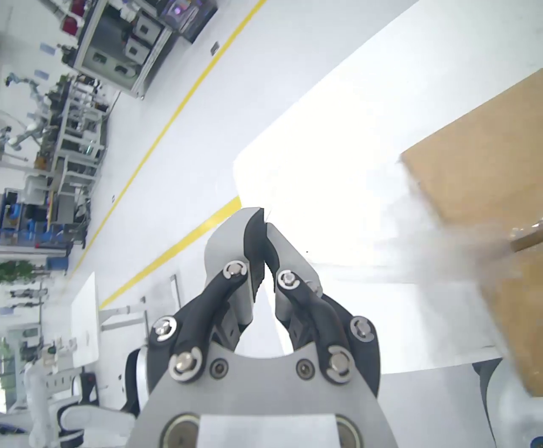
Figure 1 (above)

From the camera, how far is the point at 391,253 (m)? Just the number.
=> 0.34
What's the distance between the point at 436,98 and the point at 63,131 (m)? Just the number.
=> 4.99
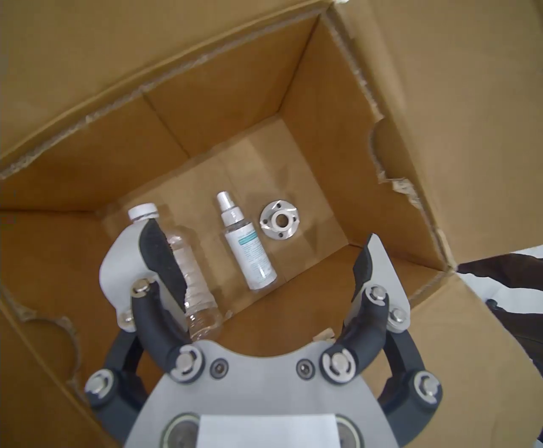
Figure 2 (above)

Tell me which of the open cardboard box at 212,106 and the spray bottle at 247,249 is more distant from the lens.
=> spray bottle
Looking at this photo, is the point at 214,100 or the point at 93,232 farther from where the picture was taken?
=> point at 93,232
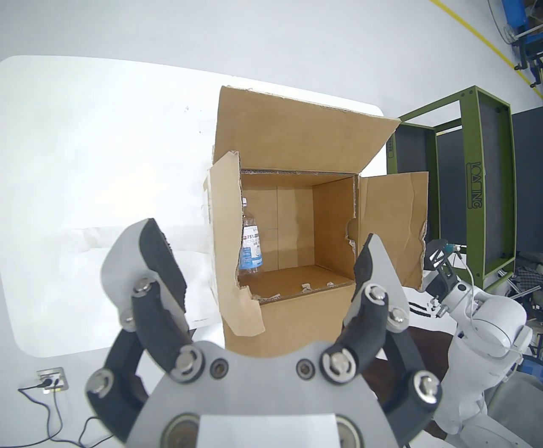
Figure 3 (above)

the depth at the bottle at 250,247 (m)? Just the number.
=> 0.45
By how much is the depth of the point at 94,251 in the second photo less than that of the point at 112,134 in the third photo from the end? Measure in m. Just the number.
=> 3.34
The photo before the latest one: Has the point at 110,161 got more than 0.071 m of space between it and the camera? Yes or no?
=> yes
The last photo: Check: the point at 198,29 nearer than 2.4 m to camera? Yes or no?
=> yes
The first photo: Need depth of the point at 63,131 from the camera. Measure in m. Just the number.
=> 3.25
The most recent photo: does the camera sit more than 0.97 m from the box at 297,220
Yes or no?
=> no
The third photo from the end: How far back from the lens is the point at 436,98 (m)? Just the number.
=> 0.31
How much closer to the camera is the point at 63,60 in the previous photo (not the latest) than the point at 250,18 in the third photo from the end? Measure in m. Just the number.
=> 1.45
